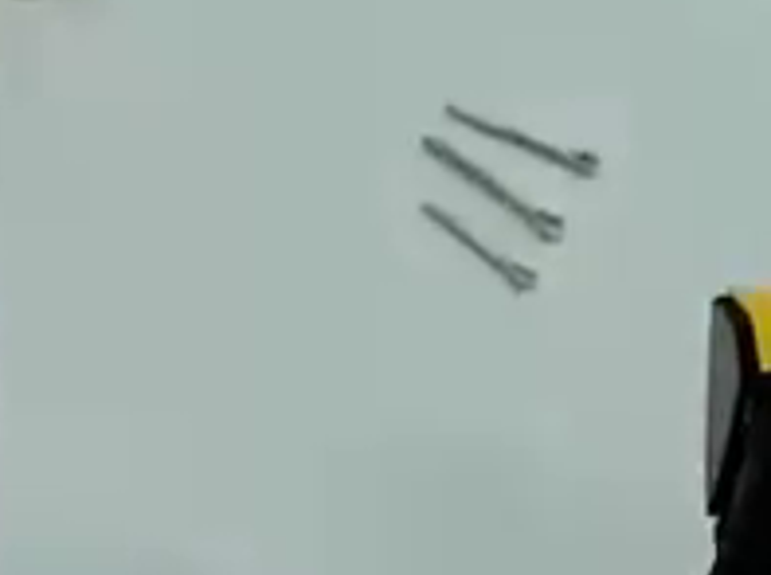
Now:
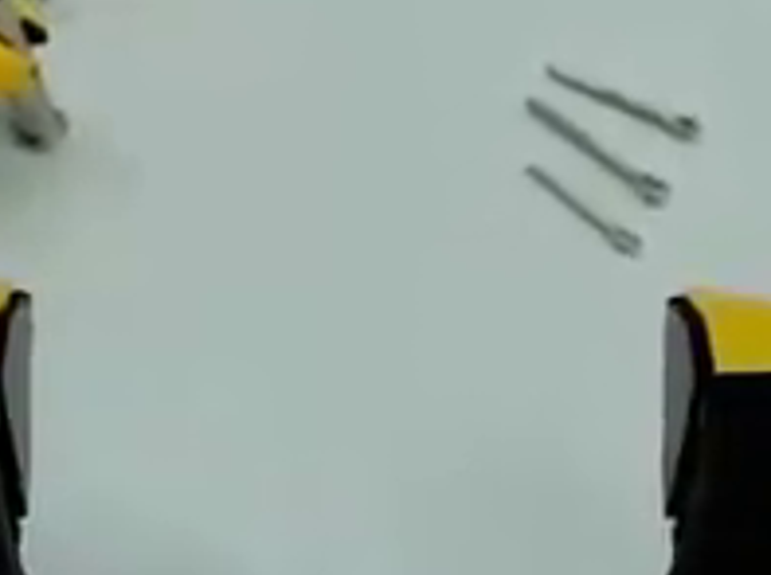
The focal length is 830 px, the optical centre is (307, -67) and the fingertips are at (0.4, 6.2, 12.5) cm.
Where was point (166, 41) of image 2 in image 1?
[69, 75]
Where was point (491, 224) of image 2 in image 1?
[387, 260]
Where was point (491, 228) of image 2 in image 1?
[387, 264]
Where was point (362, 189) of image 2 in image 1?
[258, 225]
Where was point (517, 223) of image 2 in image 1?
[416, 259]
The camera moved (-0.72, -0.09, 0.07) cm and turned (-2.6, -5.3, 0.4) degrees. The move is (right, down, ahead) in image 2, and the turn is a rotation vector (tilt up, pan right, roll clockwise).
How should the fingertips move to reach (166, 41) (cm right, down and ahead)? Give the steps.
In image 1: (69, 75)
Lens distortion: too large to triangulate
Depth by eye ≈ 28.9 cm
Right of the camera = (x - centre x) * depth / focal length = (166 - 307) * 28.9 / 830 = -4.9 cm
Down from the camera = (y - centre y) * depth / focal length = (41 - (-67)) * 28.9 / 830 = 3.8 cm
Offset = (right, down, depth) - fingertips = (-4.9, 3.8, 28.9) - (0.4, 6.2, 12.5) = (-5.3, -2.4, 16.4) cm
Would closing now pinch that exact spot? no
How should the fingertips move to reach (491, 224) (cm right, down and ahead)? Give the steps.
In image 1: (387, 260)
Lens distortion: too large to triangulate
Depth by eye ≈ 20.5 cm
Right of the camera ≈ 4.8 cm
Down from the camera ≈ 7.7 cm
Offset = (right, down, depth) - fingertips = (4.8, 7.7, 20.5) - (0.4, 6.2, 12.5) = (4.4, 1.5, 8.0) cm
Would closing now pinch that exact spot? no
